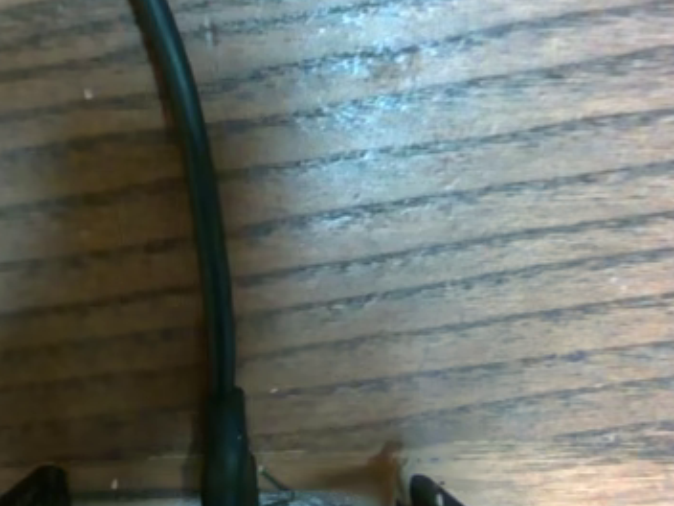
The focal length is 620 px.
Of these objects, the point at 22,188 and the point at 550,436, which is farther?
the point at 550,436

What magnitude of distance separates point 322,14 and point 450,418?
0.208 ft

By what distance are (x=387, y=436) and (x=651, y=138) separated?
59 millimetres

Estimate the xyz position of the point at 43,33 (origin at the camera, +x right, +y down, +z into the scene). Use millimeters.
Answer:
(-40, -30, 80)

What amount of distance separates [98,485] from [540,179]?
0.081m

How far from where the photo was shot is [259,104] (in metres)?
0.088

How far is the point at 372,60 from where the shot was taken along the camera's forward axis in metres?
0.090

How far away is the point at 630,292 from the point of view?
10.3 centimetres

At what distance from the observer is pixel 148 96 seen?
0.277 feet

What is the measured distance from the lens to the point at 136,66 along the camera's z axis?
8.4cm

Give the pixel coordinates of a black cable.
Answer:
(198,186)

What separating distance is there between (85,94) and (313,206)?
36mm

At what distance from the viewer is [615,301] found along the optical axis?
0.103m

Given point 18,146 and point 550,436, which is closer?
point 18,146

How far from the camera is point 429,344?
0.321 ft

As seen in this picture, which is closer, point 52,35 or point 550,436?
point 52,35

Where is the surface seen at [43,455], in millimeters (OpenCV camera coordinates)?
(-45, 31, 88)

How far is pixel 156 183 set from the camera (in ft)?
0.283
